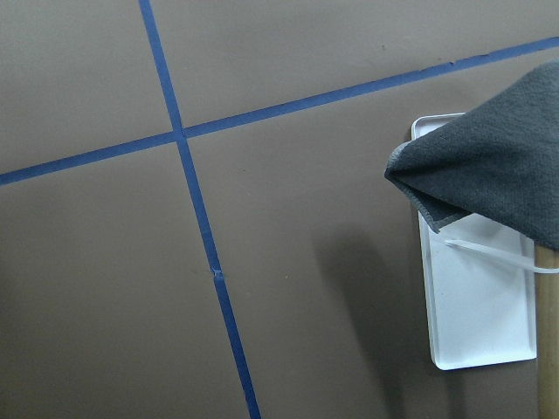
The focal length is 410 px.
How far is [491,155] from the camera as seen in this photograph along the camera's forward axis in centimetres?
25.3

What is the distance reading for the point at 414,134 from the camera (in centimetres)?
38.5

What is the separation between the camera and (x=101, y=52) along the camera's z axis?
1.217 feet

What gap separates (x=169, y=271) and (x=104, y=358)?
0.10m

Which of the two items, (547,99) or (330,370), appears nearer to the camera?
(547,99)

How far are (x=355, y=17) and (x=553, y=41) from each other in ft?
0.64

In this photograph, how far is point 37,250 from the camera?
0.38 m

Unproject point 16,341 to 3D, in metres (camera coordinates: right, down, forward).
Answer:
(-0.246, 0.121, 0.377)

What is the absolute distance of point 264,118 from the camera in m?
0.38

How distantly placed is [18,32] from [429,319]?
1.532ft

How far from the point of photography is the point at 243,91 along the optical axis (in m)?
0.38

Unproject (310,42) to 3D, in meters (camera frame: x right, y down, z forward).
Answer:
(0.029, -0.159, 0.380)

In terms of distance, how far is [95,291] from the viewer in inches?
14.90

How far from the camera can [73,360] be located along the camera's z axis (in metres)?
0.38

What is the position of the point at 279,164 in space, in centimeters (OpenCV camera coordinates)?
(-0.1, -4.5, 38.2)

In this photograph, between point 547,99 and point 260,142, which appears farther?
point 260,142

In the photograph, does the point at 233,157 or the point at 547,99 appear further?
the point at 233,157

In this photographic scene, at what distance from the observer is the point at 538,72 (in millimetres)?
237

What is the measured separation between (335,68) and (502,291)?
10.58 inches

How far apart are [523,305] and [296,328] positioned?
22.3cm

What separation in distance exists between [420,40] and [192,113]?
226 mm
